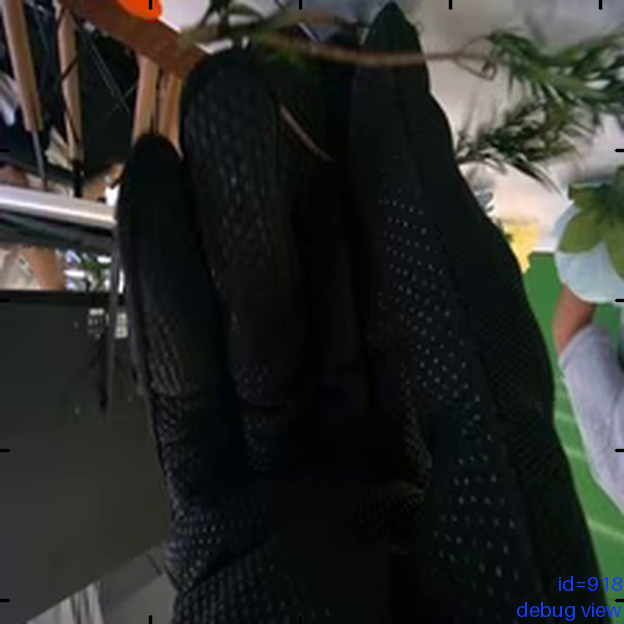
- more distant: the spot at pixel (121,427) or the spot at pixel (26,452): the spot at pixel (121,427)
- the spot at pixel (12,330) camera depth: 49.9 cm
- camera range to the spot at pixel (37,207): 42.5 cm
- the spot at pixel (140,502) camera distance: 69.6 cm
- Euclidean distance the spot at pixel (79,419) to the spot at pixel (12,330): 13.6 cm
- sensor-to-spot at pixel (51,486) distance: 55.5 cm
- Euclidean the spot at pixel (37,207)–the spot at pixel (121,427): 31.1 cm
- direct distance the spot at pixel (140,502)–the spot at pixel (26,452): 22.4 cm
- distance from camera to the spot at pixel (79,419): 58.4 cm
